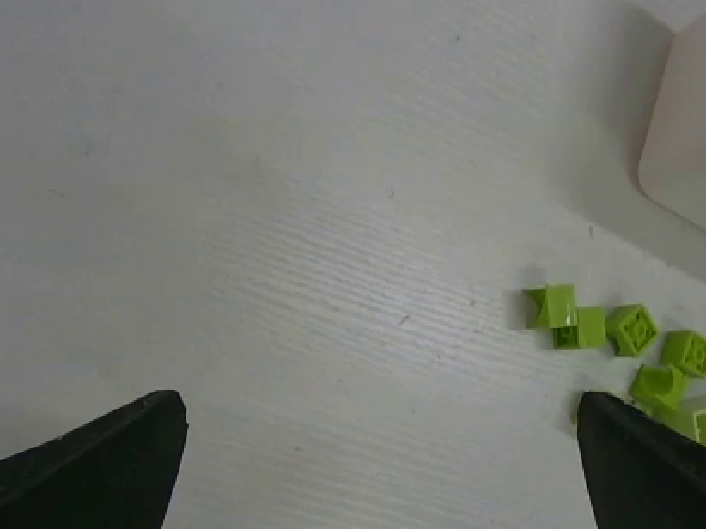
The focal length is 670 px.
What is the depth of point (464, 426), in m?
0.25
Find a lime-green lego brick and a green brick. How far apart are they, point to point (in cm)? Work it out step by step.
Lime-green lego brick: at (689, 349), depth ≈ 28.1 cm
Green brick: at (555, 301), depth ≈ 24.9 cm
Difference across the image ≈ 6.6 cm
Depth difference = 28.1 - 24.9 = 3.2 cm
Total distance = sqrt(difference across the image^2 + depth difference^2) = sqrt(6.6^2 + 3.2^2) = 7.3 cm
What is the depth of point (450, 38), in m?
0.25
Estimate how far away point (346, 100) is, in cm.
23.5
